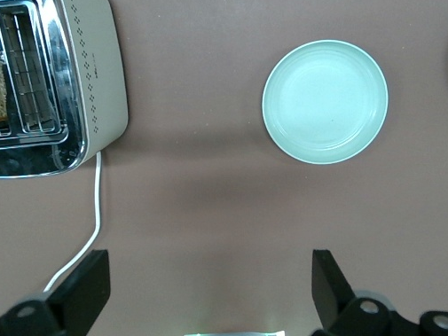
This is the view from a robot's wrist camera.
### from the fingertips, is the toaster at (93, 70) under 50 centimetres away
Answer yes or no.
yes

